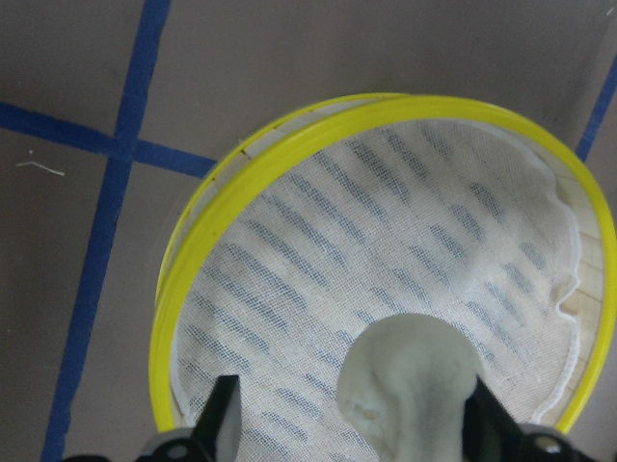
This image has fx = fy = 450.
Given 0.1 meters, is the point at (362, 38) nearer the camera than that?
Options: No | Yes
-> No
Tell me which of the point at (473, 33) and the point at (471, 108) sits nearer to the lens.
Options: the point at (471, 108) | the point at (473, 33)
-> the point at (471, 108)
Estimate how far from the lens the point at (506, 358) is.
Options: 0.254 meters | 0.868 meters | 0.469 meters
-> 0.254 meters
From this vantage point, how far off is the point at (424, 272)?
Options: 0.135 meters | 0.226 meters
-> 0.226 meters
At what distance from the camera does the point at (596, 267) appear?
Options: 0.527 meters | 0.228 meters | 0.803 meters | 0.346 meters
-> 0.228 meters
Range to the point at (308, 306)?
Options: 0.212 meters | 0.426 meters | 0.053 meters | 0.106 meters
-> 0.212 meters
